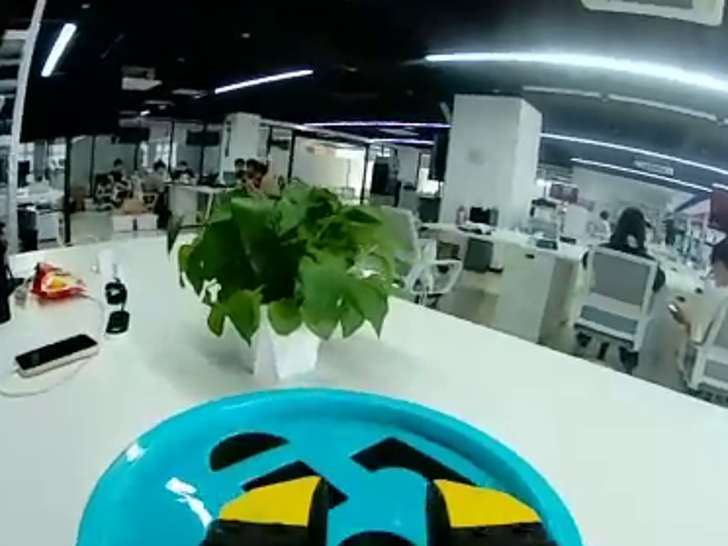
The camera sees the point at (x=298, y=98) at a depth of 5.49 meters.
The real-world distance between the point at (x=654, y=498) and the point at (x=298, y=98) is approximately 5.98 meters.
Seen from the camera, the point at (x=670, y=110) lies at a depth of 3.75 meters.
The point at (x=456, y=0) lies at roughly 2.72 meters from the camera.
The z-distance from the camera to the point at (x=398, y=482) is 0.17 meters.
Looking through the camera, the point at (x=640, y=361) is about 2.26 meters away.
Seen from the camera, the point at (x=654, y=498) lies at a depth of 0.38 meters.
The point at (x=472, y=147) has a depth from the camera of 5.42 meters.
